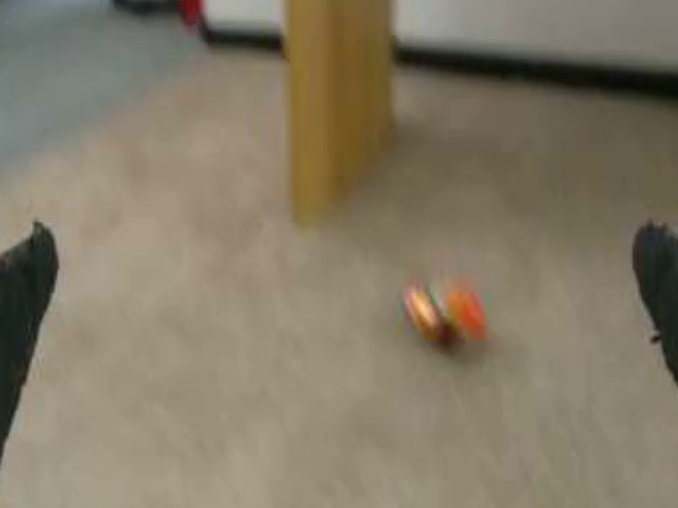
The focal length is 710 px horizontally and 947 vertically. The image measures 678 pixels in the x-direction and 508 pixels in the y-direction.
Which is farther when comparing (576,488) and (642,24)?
(642,24)

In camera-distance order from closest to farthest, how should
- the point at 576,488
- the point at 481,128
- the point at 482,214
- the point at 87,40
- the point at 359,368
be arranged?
1. the point at 576,488
2. the point at 359,368
3. the point at 482,214
4. the point at 481,128
5. the point at 87,40

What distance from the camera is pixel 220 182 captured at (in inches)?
45.62

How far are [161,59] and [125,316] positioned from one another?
36.02 inches

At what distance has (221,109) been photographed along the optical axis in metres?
1.417

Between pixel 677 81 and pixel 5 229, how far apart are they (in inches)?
47.23

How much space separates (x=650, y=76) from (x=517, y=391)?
81.4 cm

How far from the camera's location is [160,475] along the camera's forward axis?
26.57 inches

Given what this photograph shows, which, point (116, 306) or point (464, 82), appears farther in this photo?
point (464, 82)

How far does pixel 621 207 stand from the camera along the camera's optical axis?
1.059m

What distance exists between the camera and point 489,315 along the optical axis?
2.815 ft

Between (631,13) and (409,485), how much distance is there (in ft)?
3.223

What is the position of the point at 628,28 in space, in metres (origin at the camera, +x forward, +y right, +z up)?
(1.366, 0.542, 0.319)

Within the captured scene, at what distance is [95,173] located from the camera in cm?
120.5

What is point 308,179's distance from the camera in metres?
1.024

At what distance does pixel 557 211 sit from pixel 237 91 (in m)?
0.720

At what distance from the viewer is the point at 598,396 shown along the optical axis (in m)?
0.748

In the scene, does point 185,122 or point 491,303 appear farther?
point 185,122

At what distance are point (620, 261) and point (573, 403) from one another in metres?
0.264

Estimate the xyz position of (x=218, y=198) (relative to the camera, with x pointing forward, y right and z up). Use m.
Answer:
(1.113, -0.191, 0.067)

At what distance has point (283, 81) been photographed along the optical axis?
1.527 m

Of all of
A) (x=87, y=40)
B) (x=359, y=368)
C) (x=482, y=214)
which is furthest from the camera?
(x=87, y=40)

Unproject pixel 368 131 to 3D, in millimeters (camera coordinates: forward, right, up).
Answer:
(1210, 48, 158)
